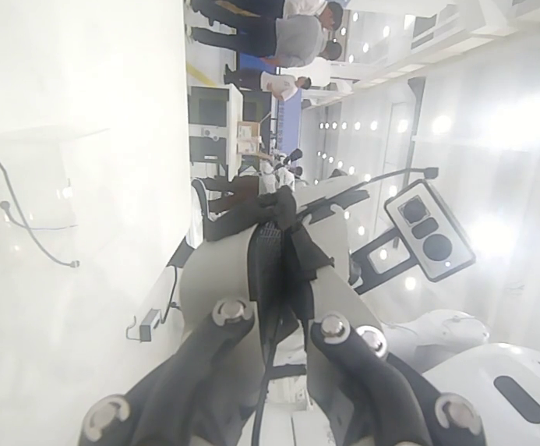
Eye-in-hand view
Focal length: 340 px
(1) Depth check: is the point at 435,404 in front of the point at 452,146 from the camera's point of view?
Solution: yes
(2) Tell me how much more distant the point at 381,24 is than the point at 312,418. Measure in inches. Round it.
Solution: About 212 inches further away.
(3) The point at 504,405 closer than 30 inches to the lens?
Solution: yes
